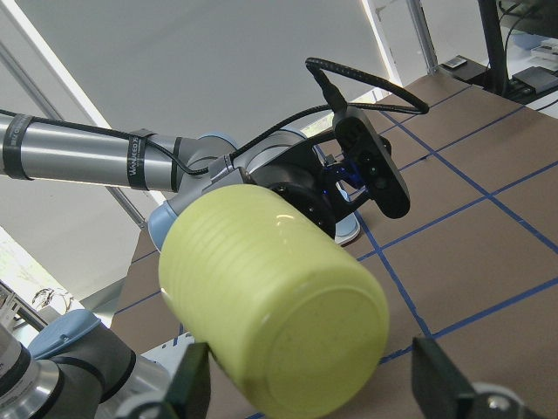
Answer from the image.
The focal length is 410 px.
How far away from the viewer does the point at [197, 322] sit (cm)? Answer: 16 cm from the camera.
The point at [460, 63] — depth (cm)? Answer: Around 133 cm.
The point at [464, 86] to the point at [442, 230], how far (cm)? Answer: Best guess: 62 cm.
Let me know whether the point at [78, 225] is farther from the camera than 160 cm. (yes/no) Answer: yes
So how far away from us is the point at [493, 273] in this picture (cm)? Answer: Looks like 66 cm.
Give the depth of the point at [39, 62] relative to the camera. Answer in cm. Answer: It's about 143 cm away.
In the actual world, the point at [460, 63] is how far from the point at [493, 273] (cm)? Answer: Best guess: 93 cm.
